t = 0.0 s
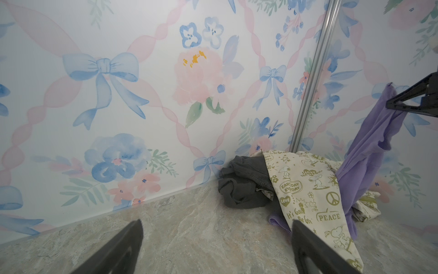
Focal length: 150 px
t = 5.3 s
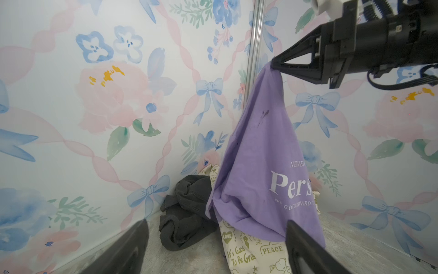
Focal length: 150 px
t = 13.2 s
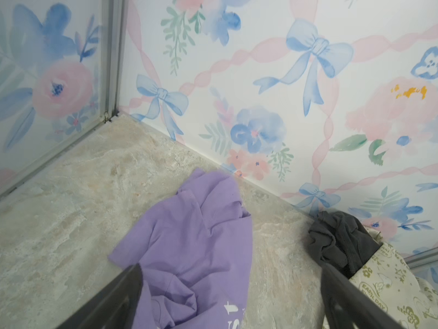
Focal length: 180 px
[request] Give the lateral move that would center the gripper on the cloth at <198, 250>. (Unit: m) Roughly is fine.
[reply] left 0.06
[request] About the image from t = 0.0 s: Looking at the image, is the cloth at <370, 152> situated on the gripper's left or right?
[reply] right
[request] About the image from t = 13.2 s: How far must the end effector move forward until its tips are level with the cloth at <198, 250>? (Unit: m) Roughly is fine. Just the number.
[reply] 0.20
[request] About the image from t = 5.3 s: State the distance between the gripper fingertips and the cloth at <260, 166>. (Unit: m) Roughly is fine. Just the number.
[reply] 0.21
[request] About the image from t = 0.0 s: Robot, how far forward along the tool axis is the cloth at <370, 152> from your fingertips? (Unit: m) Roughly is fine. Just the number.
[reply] 0.23
